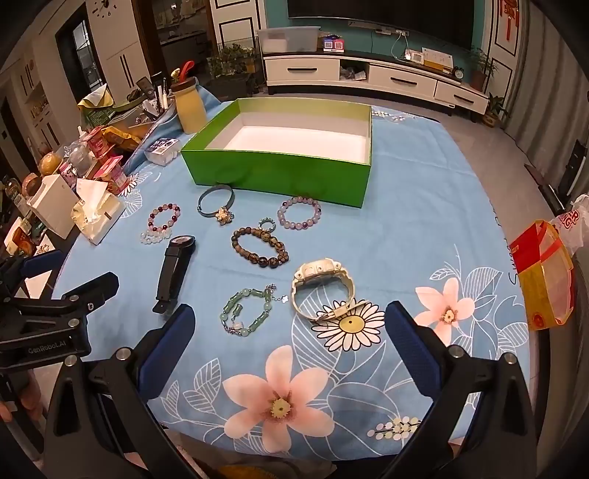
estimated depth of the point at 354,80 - 1.474 meters
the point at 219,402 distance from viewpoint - 0.172 meters
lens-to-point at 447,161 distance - 0.363 meters
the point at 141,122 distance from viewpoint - 0.451 meters
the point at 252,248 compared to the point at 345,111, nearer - the point at 252,248
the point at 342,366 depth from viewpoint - 0.190 meters
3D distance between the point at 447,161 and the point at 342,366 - 0.426 meters
